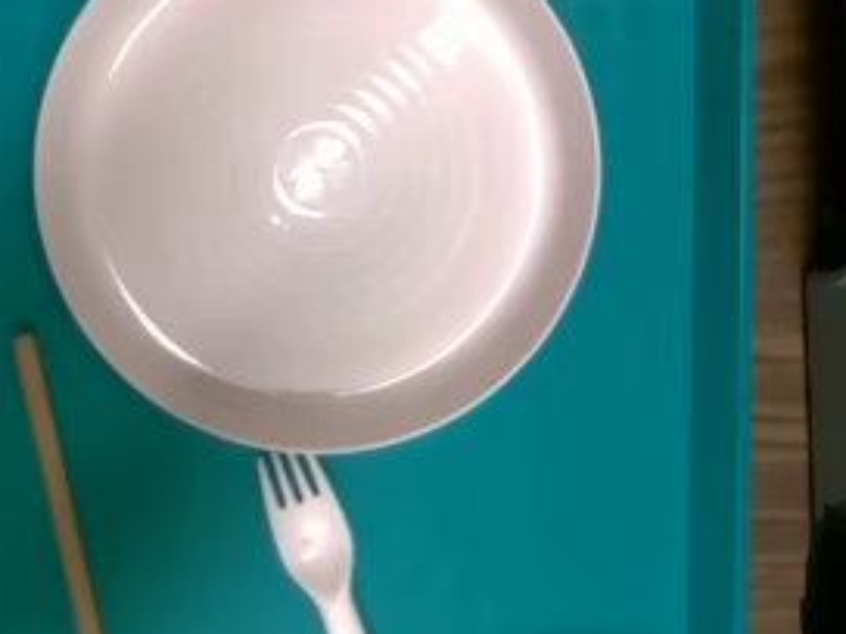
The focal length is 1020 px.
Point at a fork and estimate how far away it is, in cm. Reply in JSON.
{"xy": [309, 520], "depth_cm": 34.7}
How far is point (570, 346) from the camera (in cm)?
36.3
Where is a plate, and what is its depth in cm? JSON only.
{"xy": [321, 156], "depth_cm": 34.9}
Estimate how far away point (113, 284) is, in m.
0.34
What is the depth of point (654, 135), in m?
0.36
